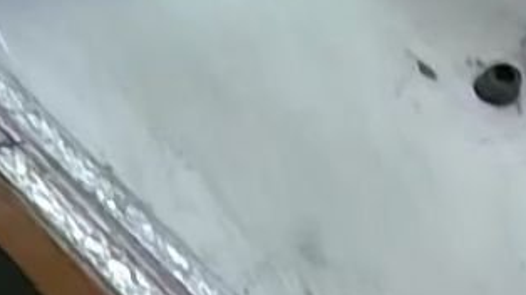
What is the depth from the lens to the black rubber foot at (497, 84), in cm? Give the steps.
Edges: (472, 84), (521, 84)
Real size across the view: about 2.6 cm
Size in pixels = 521 - 472 = 49 px
Focal length: about 960 px
Distance from the camera = focal length * real size / size in pixels = 960 * 2.6 / 49 = 50.9 cm
